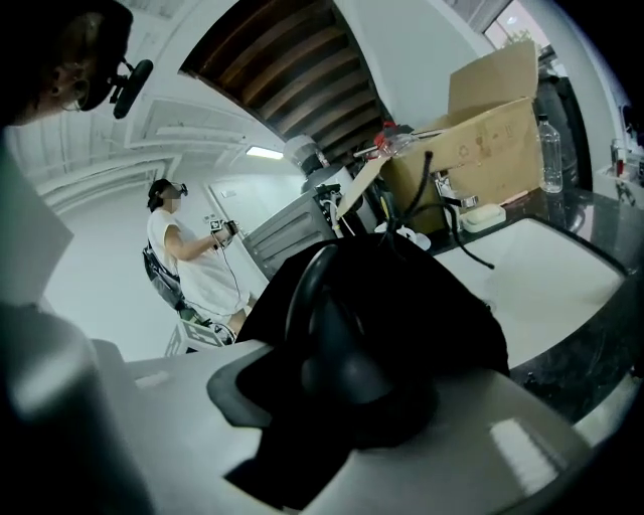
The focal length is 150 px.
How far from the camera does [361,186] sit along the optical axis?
0.444 meters

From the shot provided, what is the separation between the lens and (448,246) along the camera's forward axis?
316 millimetres

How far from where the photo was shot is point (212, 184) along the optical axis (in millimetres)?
2034

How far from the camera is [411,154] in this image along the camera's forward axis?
0.314 m

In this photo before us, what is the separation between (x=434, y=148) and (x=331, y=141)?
6.837 feet

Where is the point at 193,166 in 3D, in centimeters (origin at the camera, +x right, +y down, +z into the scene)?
(-200.8, -140.8, 176.5)

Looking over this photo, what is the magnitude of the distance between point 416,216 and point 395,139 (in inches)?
17.25

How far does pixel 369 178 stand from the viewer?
0.412m

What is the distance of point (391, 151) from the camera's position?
22.49 inches

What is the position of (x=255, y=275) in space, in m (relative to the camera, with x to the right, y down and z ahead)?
(-1.032, 0.304, 2.251)

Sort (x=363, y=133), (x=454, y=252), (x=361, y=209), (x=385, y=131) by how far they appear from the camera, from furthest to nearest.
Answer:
1. (x=363, y=133)
2. (x=361, y=209)
3. (x=385, y=131)
4. (x=454, y=252)

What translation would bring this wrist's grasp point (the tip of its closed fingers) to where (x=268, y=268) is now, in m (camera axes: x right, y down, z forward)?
(-0.296, 0.018, 0.731)

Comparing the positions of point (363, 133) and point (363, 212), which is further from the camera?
point (363, 133)

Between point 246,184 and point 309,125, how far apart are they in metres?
1.719

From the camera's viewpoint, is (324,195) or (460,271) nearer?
(460,271)

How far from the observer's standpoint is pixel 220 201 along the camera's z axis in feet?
6.877

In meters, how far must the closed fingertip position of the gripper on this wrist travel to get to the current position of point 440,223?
0.476

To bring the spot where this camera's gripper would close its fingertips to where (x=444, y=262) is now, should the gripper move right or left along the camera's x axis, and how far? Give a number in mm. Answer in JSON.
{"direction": "right", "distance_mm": 296}

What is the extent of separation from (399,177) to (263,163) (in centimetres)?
385.9

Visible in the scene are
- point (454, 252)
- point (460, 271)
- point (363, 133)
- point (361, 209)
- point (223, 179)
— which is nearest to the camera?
point (460, 271)

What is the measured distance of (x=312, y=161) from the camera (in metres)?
1.428

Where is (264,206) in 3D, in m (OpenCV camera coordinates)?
(-1.162, -1.000, 2.908)

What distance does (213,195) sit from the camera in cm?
200.6

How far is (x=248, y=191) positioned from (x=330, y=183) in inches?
82.07

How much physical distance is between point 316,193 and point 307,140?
4.380ft

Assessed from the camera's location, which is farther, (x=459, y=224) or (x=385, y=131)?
(x=385, y=131)
